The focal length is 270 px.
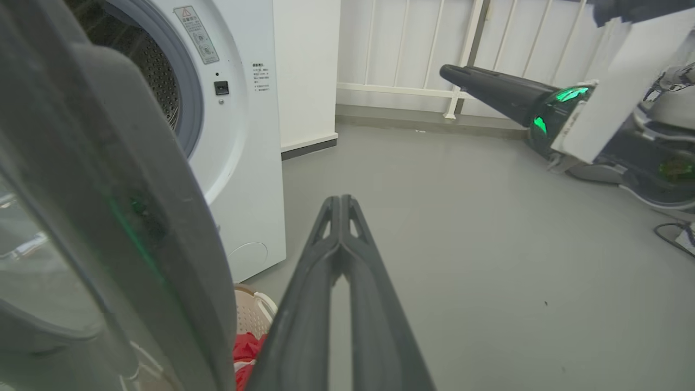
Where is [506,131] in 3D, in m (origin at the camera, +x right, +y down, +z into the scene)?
(1.071, -0.378, 1.754)

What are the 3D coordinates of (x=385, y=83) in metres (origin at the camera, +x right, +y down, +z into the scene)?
(0.302, -0.784, 2.000)

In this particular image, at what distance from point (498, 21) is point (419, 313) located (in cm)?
181.1

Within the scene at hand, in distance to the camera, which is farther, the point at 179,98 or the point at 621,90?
the point at 179,98

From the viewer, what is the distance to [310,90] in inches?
48.98

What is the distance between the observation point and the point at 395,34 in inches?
70.33

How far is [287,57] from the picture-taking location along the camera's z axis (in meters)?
1.104

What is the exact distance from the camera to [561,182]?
1255mm

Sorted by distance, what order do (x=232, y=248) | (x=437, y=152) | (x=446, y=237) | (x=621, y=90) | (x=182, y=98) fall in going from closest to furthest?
(x=621, y=90), (x=182, y=98), (x=232, y=248), (x=446, y=237), (x=437, y=152)

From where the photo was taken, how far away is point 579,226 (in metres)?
0.958

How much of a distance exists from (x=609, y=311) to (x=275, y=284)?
34.12 inches

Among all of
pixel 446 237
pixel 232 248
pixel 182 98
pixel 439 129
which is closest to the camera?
pixel 182 98

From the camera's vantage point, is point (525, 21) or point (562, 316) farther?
point (525, 21)

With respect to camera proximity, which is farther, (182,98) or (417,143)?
(417,143)

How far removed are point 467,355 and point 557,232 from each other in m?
0.651

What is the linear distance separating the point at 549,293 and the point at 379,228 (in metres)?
0.505

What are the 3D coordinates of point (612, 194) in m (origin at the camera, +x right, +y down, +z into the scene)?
(1.223, 0.030, 1.170)

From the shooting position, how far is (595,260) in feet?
2.665

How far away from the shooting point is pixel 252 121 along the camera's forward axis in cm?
48.9

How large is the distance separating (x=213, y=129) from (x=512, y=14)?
1.924 m

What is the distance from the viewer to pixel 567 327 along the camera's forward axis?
2.031ft

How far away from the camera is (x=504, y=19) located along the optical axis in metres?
1.594

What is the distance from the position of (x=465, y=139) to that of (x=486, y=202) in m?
0.788
